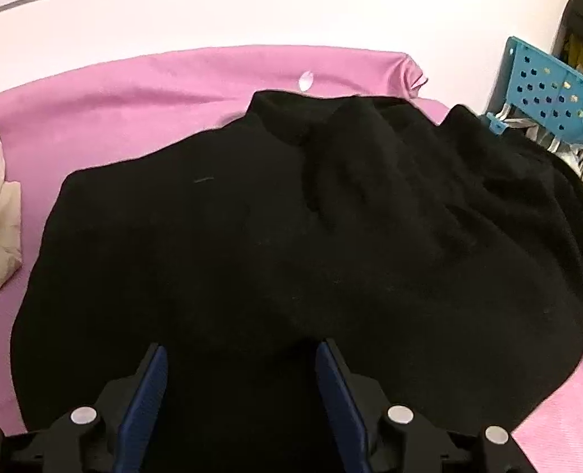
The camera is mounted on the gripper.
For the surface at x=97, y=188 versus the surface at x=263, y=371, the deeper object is the surface at x=97, y=188.
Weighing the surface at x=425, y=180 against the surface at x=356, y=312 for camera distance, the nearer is the surface at x=356, y=312.
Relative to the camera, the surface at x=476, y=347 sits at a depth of 14.1 centimeters.
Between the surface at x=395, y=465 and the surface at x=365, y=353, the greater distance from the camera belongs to the surface at x=365, y=353.
